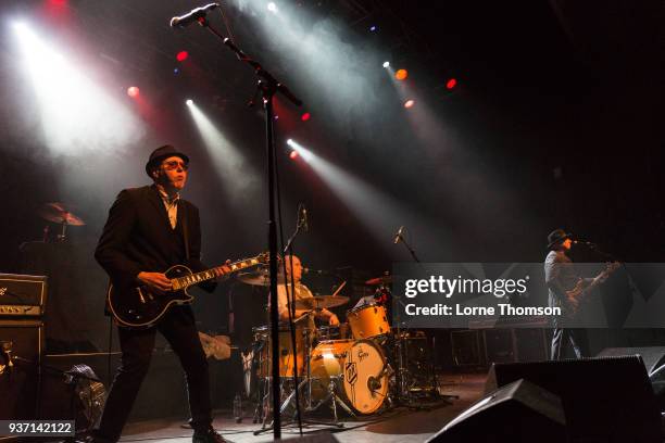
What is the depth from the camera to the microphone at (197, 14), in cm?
314.2
